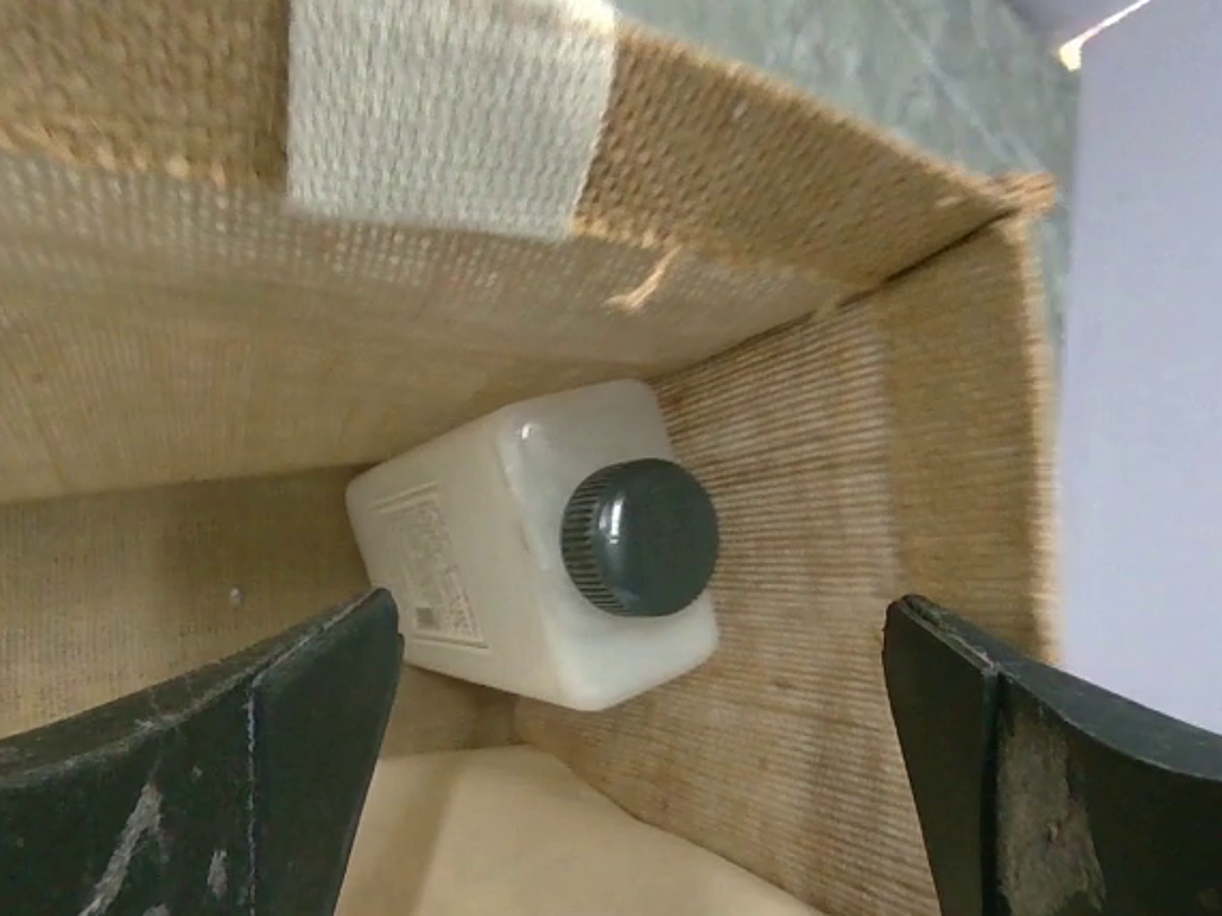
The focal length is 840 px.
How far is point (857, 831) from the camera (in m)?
0.177
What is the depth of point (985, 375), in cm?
13.9
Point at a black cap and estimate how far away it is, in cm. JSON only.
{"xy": [640, 538], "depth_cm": 18.3}
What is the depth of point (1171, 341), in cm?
54.0
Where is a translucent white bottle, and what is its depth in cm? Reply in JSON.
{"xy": [533, 568], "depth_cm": 18.8}
